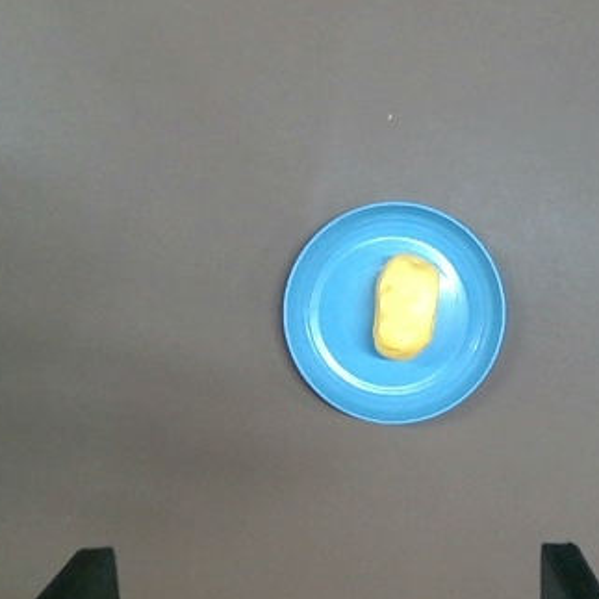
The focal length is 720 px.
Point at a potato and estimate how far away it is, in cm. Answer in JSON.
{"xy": [407, 308], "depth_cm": 61.7}
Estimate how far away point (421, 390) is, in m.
0.649
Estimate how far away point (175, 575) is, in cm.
66.3
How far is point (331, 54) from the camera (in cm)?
65.1
